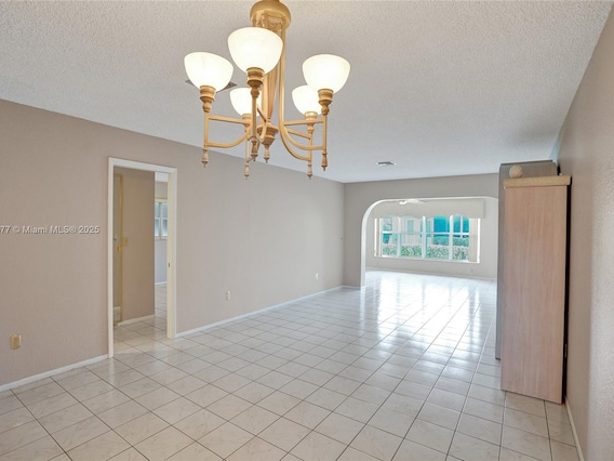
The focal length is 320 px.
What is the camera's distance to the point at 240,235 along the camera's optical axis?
496 cm

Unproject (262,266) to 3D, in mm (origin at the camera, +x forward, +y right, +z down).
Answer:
(5378, -751, 605)

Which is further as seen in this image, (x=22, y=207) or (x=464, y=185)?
(x=464, y=185)

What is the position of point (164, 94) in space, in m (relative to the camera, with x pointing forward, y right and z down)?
(2.57, -1.13, -1.08)

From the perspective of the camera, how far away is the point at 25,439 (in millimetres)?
2155

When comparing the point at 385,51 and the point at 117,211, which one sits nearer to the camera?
the point at 385,51

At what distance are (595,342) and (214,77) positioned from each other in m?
2.34

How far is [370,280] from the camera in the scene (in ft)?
29.2

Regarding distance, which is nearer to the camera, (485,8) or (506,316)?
(485,8)

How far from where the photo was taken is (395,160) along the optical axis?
4868 mm

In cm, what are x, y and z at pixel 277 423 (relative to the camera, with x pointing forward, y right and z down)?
(236, -22, 141)

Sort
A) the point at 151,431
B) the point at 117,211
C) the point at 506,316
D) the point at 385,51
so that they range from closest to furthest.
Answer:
the point at 385,51 → the point at 151,431 → the point at 506,316 → the point at 117,211

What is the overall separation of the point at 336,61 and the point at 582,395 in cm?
246

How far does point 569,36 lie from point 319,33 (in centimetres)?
131

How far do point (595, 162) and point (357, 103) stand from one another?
161 cm

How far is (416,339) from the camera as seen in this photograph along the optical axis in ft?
13.6

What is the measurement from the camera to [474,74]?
2136mm

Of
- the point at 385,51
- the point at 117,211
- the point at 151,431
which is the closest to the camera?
the point at 385,51

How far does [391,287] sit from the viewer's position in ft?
26.0

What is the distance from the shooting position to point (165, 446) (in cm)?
210

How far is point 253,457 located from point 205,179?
11.1 ft

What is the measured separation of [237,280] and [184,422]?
8.68 ft

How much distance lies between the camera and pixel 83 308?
326cm
